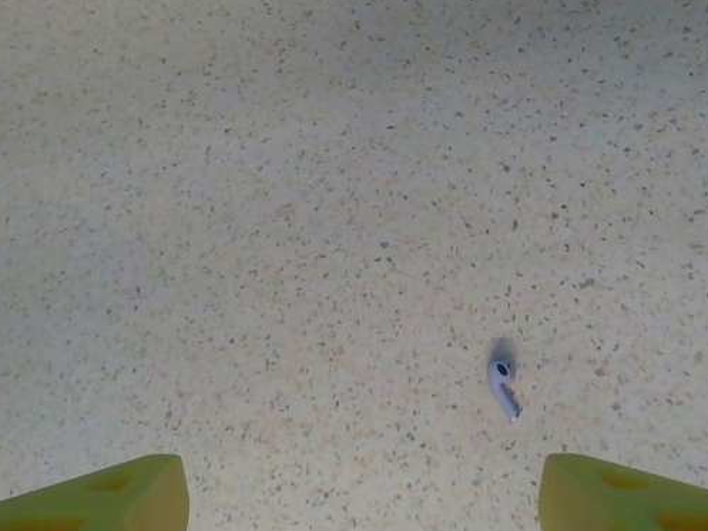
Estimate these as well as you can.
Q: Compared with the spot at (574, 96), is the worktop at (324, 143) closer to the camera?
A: No
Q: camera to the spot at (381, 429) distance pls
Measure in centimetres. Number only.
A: 30.1
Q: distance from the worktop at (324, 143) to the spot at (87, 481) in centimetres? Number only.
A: 28.3
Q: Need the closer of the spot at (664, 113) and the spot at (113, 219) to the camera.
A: spot at (664, 113)
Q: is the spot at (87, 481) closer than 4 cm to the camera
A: No
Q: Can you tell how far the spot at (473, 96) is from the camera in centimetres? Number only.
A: 31.4
